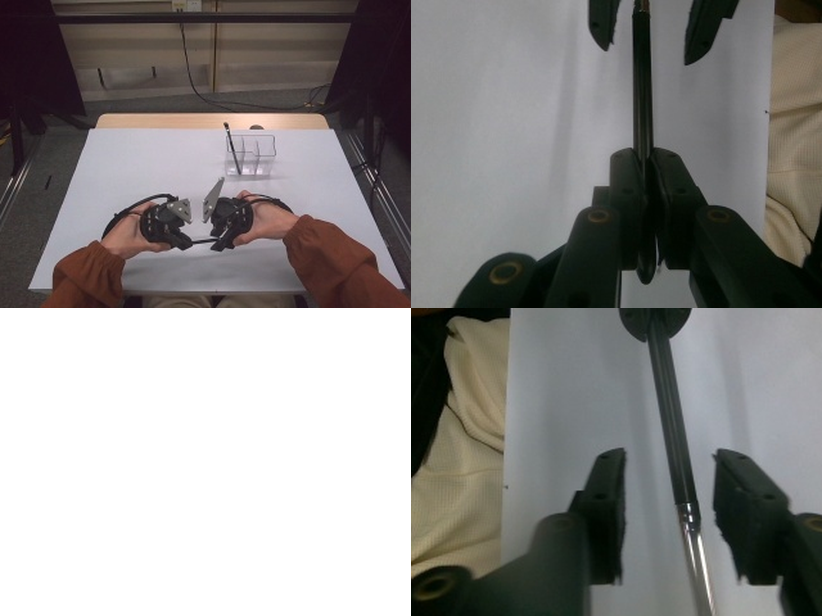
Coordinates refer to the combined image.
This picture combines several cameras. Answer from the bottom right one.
Depth check: which is nearer the camera, point x=738, y=379 or point x=505, y=343? Reply in plain English. The nearer one is point x=738, y=379.
Point x=496, y=318 — depth (millimeters)? Reply in plain English. It's 322 mm away.
At what distance from the camera does the pen at x=676, y=461 appear (millimeters)? Reply in plain English. Roughly 86 mm from the viewpoint.
Which object has the greater depth, point x=461, y=546 or point x=578, y=451? Reply in plain English. The farther one is point x=461, y=546.
Any idea how far point x=578, y=451 is from the pen at x=676, y=461 (millimeters)? Reply in plain English. Somewhere around 86 mm.
